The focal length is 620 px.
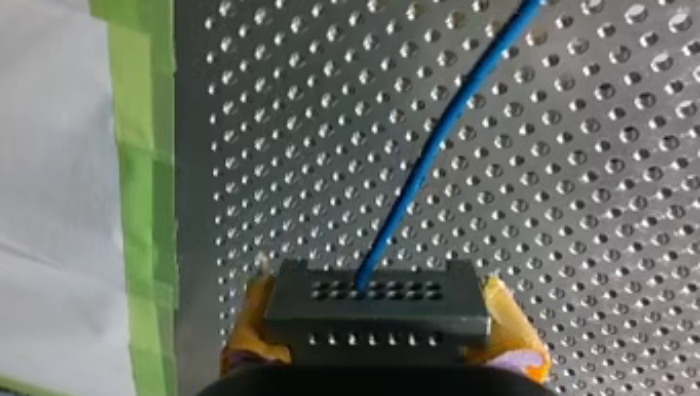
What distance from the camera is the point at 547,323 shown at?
410 mm

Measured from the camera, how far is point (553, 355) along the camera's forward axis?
0.427 meters

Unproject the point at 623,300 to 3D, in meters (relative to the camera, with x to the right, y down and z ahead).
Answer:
(0.171, 0.064, 0.382)

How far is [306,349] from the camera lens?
116 mm

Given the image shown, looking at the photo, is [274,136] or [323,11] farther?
[274,136]

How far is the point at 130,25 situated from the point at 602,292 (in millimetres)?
325

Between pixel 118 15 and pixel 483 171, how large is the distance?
8.88 inches

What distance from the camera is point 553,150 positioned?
335 mm

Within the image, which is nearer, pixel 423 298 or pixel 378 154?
pixel 423 298

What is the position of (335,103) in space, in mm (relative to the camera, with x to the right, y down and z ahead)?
(-8, -54, 354)

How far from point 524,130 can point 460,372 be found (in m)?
0.273

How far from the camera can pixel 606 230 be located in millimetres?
356

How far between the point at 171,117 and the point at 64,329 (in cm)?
29.2

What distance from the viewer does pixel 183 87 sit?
374 millimetres

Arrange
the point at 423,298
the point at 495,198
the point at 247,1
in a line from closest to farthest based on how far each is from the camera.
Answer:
the point at 423,298 → the point at 247,1 → the point at 495,198

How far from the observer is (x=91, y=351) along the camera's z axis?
0.582 m

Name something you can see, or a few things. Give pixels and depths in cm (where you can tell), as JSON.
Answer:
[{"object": "connector", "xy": [378, 300], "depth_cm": 11.8}, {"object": "blue cable", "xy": [440, 138]}, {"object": "perforated table", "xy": [670, 255], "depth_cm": 35.7}]

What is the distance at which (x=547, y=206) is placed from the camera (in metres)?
0.357
